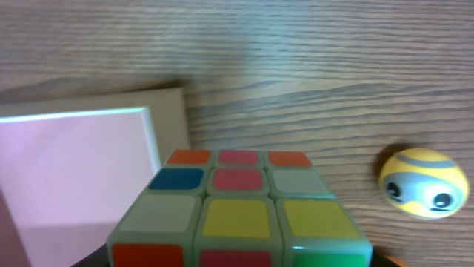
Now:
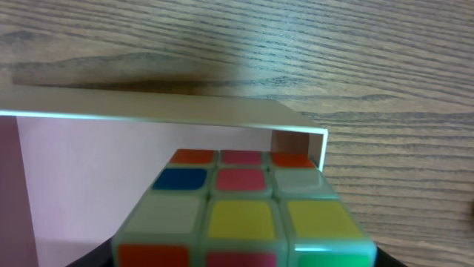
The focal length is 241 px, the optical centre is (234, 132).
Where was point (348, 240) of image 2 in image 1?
on the gripper
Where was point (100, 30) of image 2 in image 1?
[22, 65]
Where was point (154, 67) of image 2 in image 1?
[72, 88]
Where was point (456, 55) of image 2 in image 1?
[322, 38]
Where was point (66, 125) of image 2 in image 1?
[15, 143]
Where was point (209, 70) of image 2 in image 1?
[116, 83]
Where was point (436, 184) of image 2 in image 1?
[334, 151]
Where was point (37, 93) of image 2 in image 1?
out of view
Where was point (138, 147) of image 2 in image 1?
[74, 153]
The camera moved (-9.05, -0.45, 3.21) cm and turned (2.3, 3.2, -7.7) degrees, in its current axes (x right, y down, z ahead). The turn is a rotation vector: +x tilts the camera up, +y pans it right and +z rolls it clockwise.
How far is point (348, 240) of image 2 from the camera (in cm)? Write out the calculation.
Match in image 1: it moves with the camera, so can't triangulate
Depth ≈ 5.6 cm
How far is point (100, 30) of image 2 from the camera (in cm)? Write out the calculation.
Match in image 1: (22, 65)
Lens distortion: small
With the camera's turn undone = (22, 65) rotated by (-2.3, -3.2, 7.7) degrees = (11, 42)
Shift in x = 11 − 100 = -89 px
Pixels from centre = 11 − 234 = -223 px
Depth = (focal length × move right − pixels from centre × move ahead) / shift = (241 × (-9.05) − (-223) × 3.21) / (-89) = (-2181.05 − (-715.83)) / (-89) = -1465.22 / (-89) = 16.5 cm
